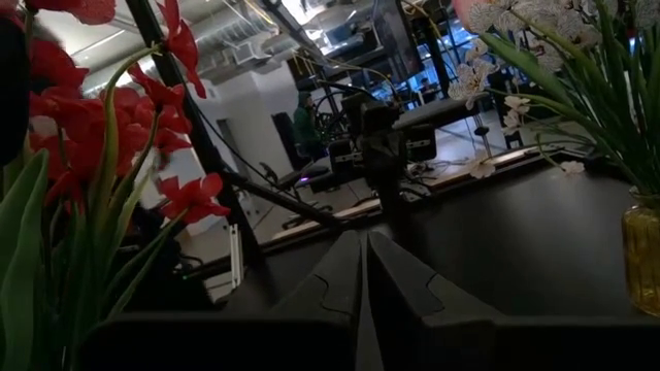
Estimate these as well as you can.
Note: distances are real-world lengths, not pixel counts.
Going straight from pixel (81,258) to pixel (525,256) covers 46.6 cm.
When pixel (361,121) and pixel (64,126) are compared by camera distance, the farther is pixel (361,121).
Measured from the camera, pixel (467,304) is 6.2 cm away.
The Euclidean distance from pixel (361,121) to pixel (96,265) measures 55.1 cm.
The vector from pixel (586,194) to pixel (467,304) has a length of 59.8 cm.
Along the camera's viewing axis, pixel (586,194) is 52.6 cm out.
